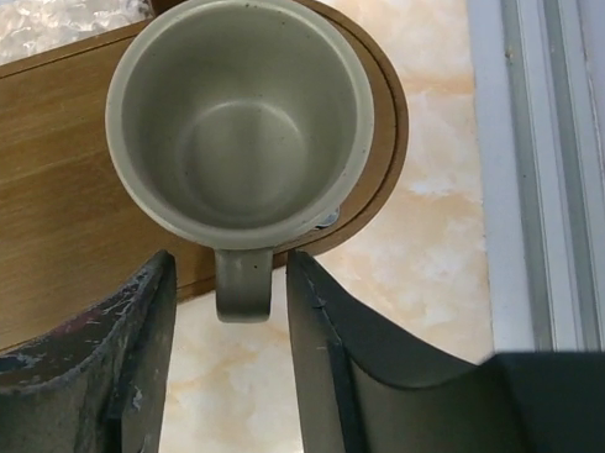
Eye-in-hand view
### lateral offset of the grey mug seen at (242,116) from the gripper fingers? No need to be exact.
About 2 mm right.

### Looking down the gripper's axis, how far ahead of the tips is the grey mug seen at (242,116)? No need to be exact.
Around 40 mm forward.

